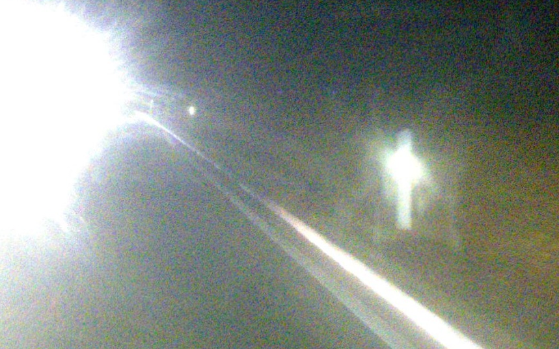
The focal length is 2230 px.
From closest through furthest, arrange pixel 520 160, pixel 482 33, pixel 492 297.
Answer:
pixel 492 297 → pixel 520 160 → pixel 482 33

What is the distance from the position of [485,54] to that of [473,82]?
13.2 ft

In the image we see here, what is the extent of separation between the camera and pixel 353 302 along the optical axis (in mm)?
16102

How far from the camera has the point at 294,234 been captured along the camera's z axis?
76.1ft

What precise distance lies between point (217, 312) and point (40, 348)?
8.14 ft

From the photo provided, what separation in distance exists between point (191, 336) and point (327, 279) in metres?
4.63

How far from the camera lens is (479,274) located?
16531mm

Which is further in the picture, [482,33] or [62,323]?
[482,33]

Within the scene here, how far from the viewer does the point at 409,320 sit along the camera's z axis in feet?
47.5

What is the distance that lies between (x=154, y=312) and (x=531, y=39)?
2159 centimetres

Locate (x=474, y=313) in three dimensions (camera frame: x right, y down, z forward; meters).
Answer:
(1.21, 0.86, 13.96)

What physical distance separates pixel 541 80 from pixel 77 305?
46.8 ft

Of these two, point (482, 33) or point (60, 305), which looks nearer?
point (60, 305)

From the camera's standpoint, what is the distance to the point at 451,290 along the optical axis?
15536 mm

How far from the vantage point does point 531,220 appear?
735 inches

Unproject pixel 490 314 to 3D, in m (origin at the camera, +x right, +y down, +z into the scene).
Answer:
(1.31, 0.86, 14.02)

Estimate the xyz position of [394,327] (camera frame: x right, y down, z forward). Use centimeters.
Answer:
(73, 98, 1434)

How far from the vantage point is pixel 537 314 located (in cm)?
1412

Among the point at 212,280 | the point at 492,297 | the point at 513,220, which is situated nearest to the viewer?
the point at 492,297

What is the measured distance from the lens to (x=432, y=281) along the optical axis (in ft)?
53.2

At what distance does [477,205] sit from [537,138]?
7.71ft

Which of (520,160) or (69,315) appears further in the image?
(520,160)

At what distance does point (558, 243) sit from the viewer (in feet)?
54.2
